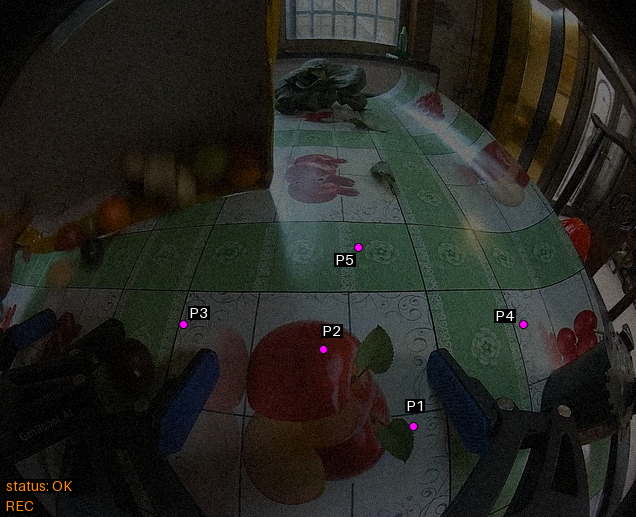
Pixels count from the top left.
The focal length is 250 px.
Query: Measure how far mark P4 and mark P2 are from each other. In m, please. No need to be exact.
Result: Roughly 0.13 metres
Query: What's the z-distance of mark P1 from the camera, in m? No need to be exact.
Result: Roughly 0.09 metres
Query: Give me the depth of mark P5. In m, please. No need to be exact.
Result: Roughly 0.16 metres
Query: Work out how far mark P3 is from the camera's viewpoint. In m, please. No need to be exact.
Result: Roughly 0.12 metres
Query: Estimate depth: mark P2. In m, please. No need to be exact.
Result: Roughly 0.12 metres
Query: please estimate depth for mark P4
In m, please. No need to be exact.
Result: Roughly 0.12 metres
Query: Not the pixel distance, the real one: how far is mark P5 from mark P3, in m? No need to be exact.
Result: Roughly 0.12 metres
